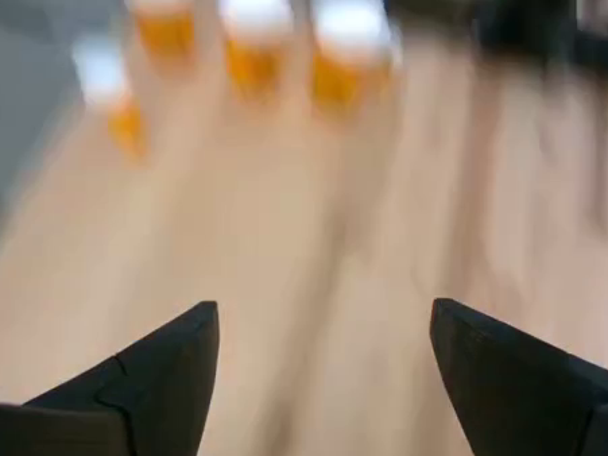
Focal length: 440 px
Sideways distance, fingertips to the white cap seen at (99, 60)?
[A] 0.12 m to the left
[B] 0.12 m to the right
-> A
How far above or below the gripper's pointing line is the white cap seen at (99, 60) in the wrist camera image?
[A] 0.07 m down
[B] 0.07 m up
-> B
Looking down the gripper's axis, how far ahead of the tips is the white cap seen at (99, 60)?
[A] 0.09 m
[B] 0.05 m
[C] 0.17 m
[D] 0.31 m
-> C
